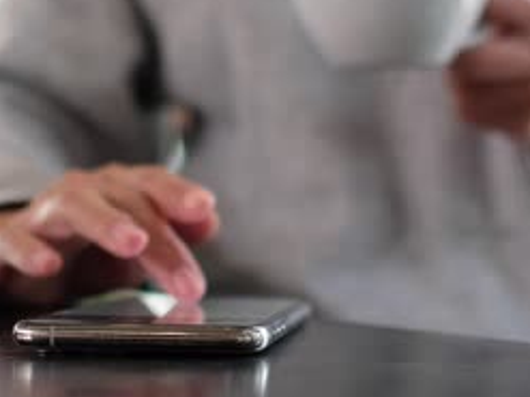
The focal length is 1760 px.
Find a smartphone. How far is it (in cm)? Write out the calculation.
Position in the image: (166, 325)
Edge pixels: (16, 329), (307, 316)
Size in the image = √((307 - 16)² + (329 - 316)²) = 291 px
Actual size ≈ 9.9 cm
Distance from the camera = focal length × actual size / size in the image = 1760 × 9.9 / 291 = 59.9 cm
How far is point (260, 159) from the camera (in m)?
0.978
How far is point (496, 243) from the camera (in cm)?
95.9
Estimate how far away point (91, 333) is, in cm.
58.9
